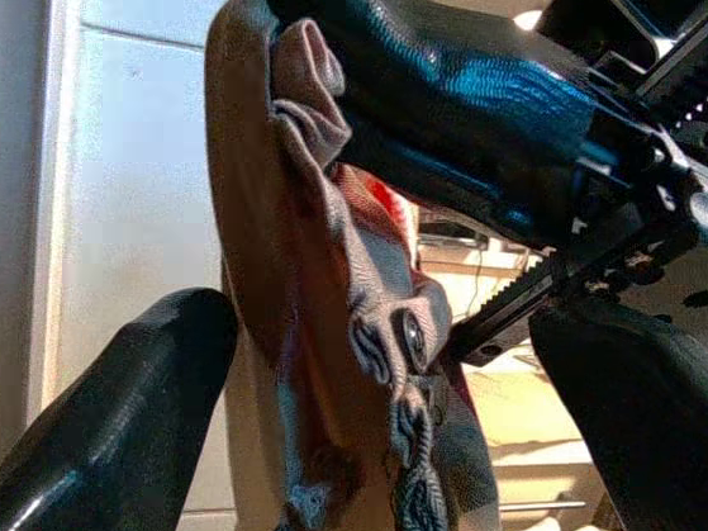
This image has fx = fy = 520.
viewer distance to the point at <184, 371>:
77 mm
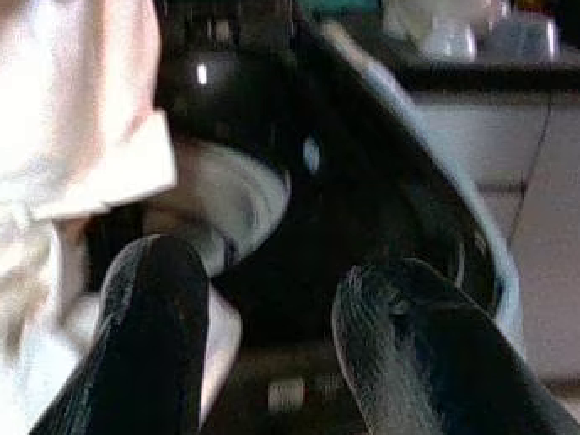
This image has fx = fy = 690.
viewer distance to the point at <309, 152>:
627 mm
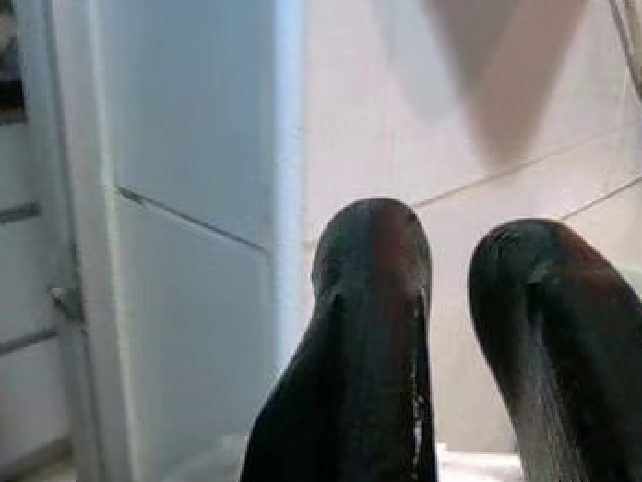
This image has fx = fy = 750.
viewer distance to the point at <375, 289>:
78 mm
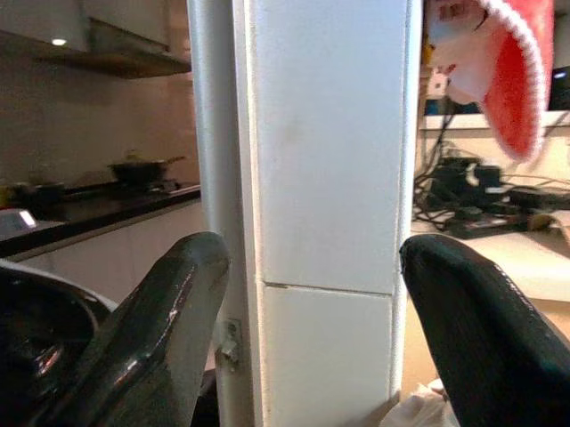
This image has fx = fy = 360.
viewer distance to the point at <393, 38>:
287 mm
